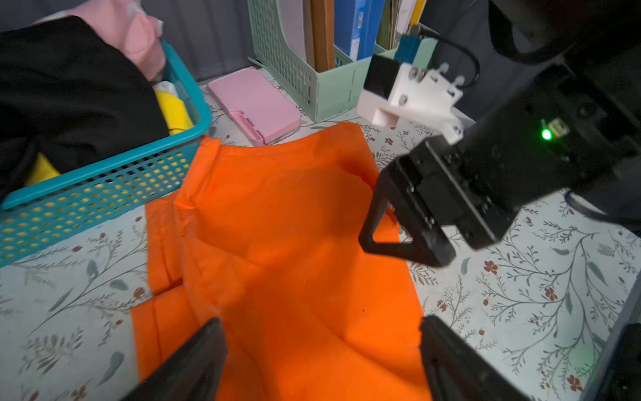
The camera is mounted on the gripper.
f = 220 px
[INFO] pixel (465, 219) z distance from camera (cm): 12
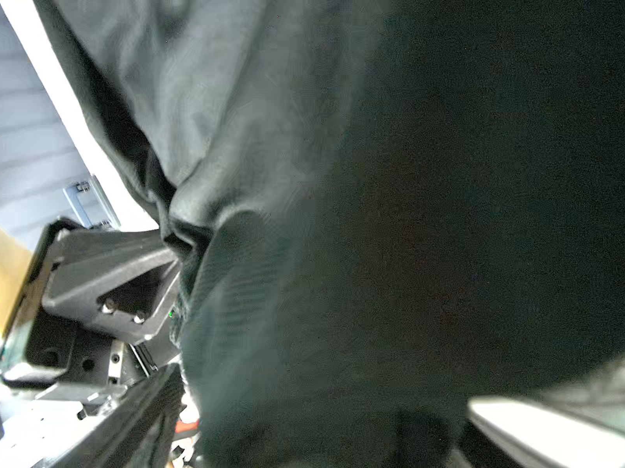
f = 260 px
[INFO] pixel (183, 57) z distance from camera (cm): 7
